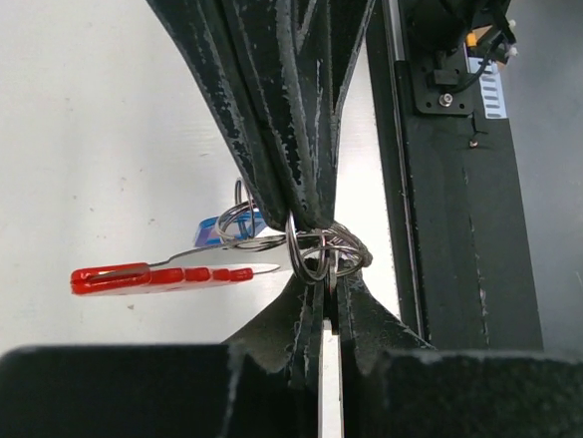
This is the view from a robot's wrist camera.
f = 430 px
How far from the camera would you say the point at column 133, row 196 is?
Approximately 37.9 cm.
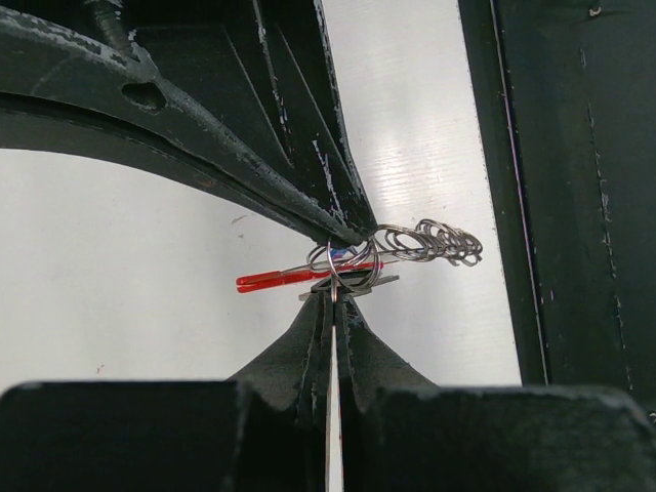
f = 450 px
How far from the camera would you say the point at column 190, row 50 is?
Approximately 12.1 cm.
